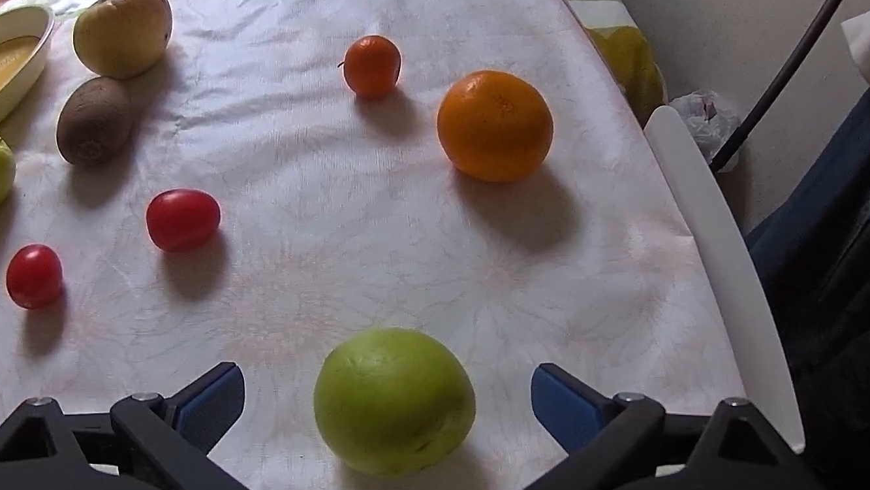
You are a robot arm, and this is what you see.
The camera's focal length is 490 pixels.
Query: I'm curious how wide the lime at pixel column 393, row 399 is.
Result: 5.3 centimeters.
